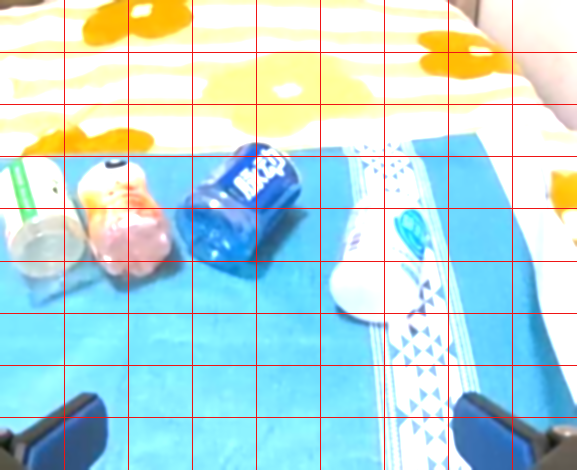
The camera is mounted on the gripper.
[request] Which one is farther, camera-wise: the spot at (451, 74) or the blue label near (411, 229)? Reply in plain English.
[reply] It's the spot at (451, 74).
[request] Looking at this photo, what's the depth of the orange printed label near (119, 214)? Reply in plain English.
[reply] Maybe 36.4cm.
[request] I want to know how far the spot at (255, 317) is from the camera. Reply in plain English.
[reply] Roughly 37.8cm.
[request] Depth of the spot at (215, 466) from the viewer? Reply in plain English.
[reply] Close to 30.1cm.
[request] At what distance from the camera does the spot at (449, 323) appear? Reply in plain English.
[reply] I'd estimate 37.5cm.
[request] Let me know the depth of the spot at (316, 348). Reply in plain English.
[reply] I'd estimate 36.0cm.
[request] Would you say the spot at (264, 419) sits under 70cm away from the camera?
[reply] yep
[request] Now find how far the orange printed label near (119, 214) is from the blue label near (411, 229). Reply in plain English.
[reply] Looks like 20.0cm.
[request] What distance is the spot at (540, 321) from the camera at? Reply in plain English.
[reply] Its depth is about 36.9cm.
